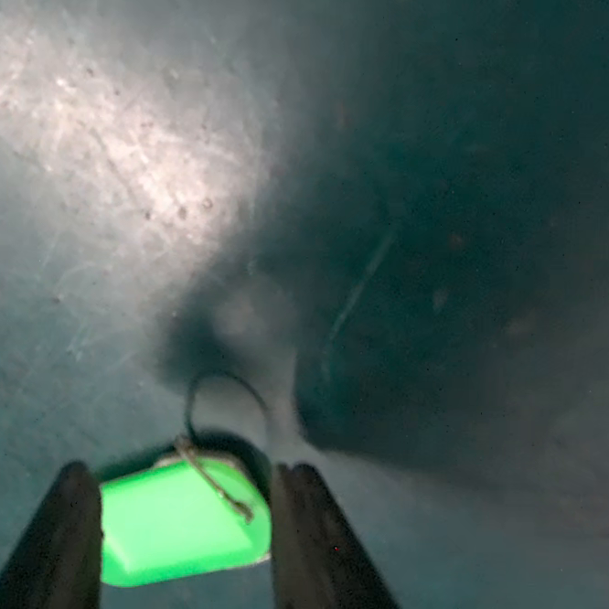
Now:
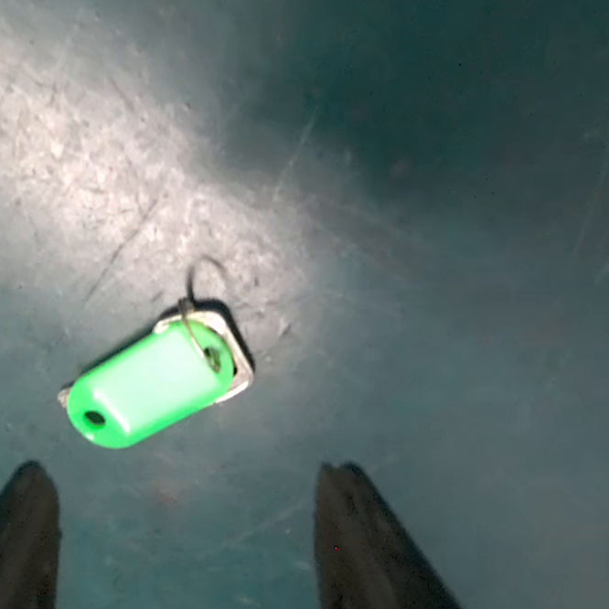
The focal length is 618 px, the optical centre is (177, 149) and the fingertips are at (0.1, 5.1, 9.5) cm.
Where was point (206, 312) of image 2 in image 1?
[227, 456]
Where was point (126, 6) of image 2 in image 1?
[129, 62]
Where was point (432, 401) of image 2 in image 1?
out of view
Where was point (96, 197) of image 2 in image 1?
[89, 301]
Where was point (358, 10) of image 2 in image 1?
[467, 91]
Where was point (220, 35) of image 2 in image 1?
[257, 110]
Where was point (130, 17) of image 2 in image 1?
[134, 77]
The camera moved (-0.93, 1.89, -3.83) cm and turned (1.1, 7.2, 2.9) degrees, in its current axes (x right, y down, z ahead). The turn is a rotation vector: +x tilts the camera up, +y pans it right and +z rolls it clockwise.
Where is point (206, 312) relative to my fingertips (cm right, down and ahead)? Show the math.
Same point in image 1: (227, 456)
Lens distortion: small
Without the rotation = (227, 456) rotated by (-1.1, -7.2, -2.9) degrees = (165, 469)
Disparity in y = 469 - 312 = 157 px
Pixels from centre = 469 - 149 = 320 px
Depth = (focal length * move down - pixels from centre * move ahead) / disparity = (618 * 1.89 - 320 * (-3.83)) / 157 = (1168.02 - (-1225.6)) / 157 = 2393.62 / 157 = 15.2 cm
Right of the camera ≈ 0.7 cm
Down from the camera ≈ 3.8 cm
Offset = (right, down, depth) - fingertips = (0.7, 3.8, 15.2) - (0.1, 5.1, 9.5) = (0.6, -1.3, 5.7) cm
If I closed now, would that point be between the fingertips? no
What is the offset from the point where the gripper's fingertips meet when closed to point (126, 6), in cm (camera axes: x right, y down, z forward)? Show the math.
Same point in image 1: (129, 62)
Lens distortion: small
Without the rotation = (129, 62) rotated by (-1.1, -7.2, -2.9) degrees = (46, 77)
Disparity in x = 46 - 126 = -80 px
Pixels from centre = 46 - 177 = -131 px
Depth = (focal length * move right - pixels from centre * move ahead) / disparity = (618 * (-0.93) - (-131) * (-3.83)) / (-80) = (-574.74 - 501.73) / (-80) = -1076.47 / (-80) = 13.5 cm
Right of the camera ≈ -1.1 cm
Down from the camera ≈ -2.9 cm
Offset = (right, down, depth) - fingertips = (-1.1, -2.9, 13.5) - (0.1, 5.1, 9.5) = (-1.2, -8.0, 4.0) cm
If I closed now, would that point be between the fingertips? no
